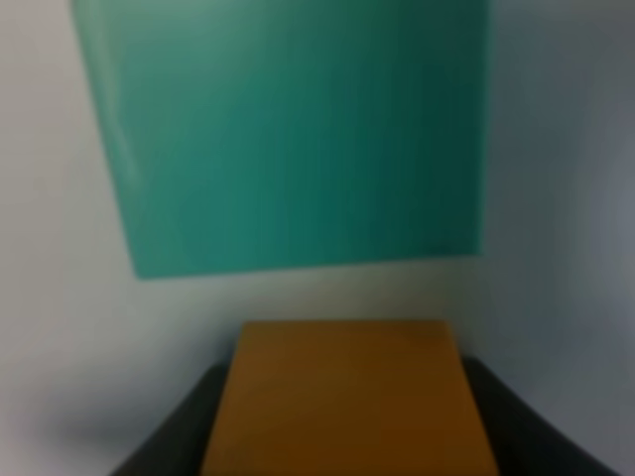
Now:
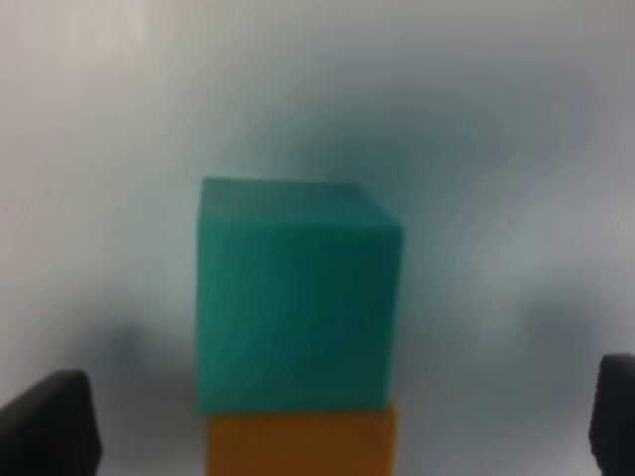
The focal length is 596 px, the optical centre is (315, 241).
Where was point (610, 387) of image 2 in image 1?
on the gripper
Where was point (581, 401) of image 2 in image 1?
out of view
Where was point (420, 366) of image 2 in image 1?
[556, 238]
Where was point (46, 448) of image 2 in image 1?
on the gripper
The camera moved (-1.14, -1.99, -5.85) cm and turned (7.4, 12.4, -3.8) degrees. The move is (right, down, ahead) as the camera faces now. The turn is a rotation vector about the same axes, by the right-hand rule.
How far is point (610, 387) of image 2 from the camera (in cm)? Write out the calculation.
Match in image 1: it moves with the camera, so can't triangulate
Depth ≈ 11.2 cm
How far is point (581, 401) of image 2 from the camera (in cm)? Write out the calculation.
Match in image 1: out of view, so can't triangulate
Depth ≈ 18.8 cm
